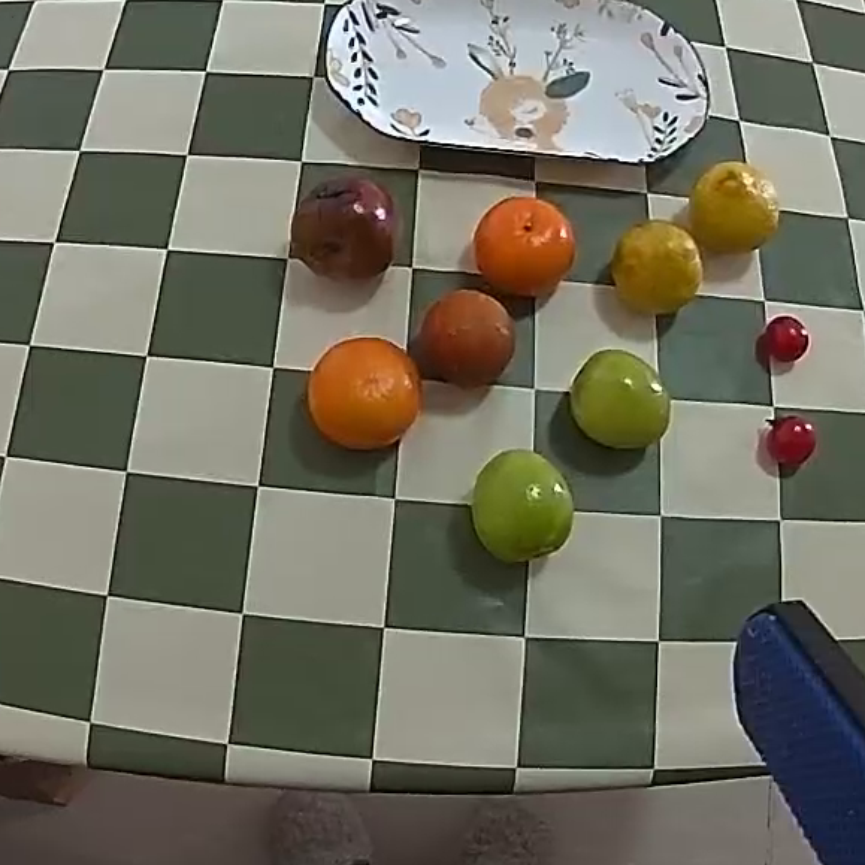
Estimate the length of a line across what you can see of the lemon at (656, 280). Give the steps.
Real span ≈ 5.7 cm
Opposite edges: (656, 221), (656, 314)
Apparent span = 314 − 221 = 93 px
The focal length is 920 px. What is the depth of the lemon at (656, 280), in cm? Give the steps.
Distance from the camera = focal length × real span ÷ apparent span = 920 × 5.7 ÷ 93 = 56.4 cm
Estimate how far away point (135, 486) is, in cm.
53.1
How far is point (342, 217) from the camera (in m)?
0.534
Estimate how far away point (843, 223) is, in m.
0.601
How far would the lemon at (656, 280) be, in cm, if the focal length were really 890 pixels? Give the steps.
Distance from the camera = focal length × real span ÷ apparent span = 890 × 5.7 ÷ 93 = 54.5 cm
